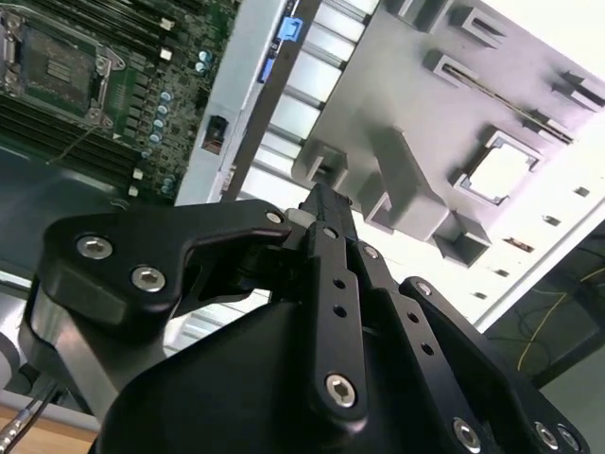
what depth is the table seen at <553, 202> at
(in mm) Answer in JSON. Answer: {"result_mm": 387}
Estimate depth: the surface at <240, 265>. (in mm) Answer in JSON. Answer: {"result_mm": 106}
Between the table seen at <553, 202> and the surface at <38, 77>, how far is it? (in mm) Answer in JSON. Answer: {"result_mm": 506}
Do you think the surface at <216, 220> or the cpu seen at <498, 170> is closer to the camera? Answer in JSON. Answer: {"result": "surface at <216, 220>"}
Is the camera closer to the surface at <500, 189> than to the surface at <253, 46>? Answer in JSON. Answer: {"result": false}
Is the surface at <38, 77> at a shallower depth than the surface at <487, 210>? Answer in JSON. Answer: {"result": true}
